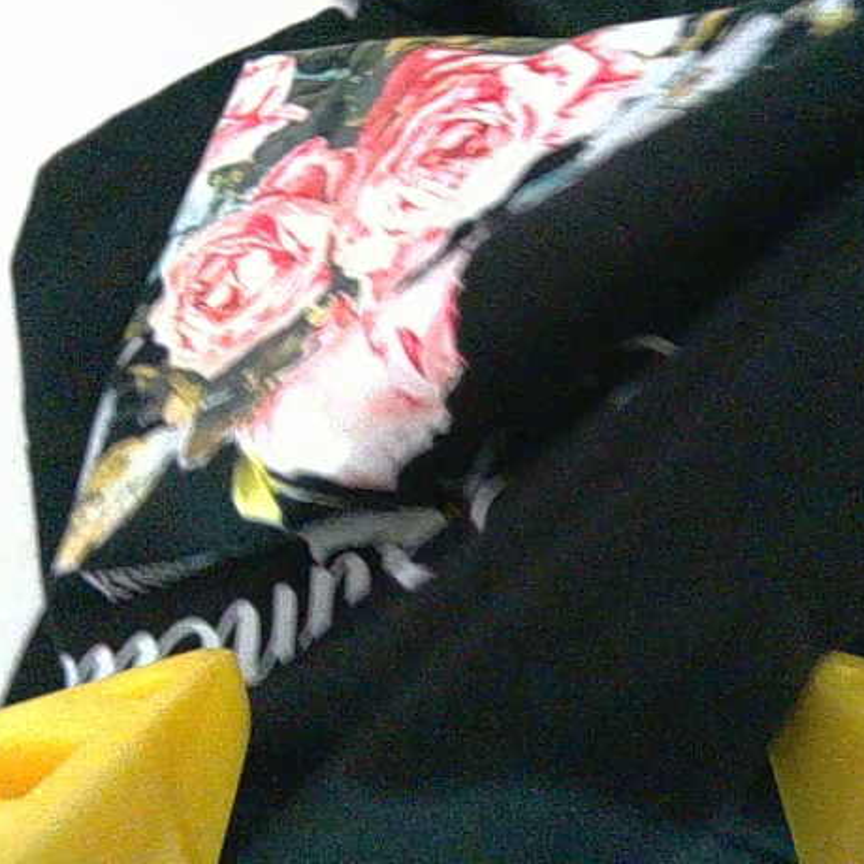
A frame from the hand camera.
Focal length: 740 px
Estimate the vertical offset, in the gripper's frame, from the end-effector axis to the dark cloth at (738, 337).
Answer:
up 41 mm
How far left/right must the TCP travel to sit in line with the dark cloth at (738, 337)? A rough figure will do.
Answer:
right 1 inch
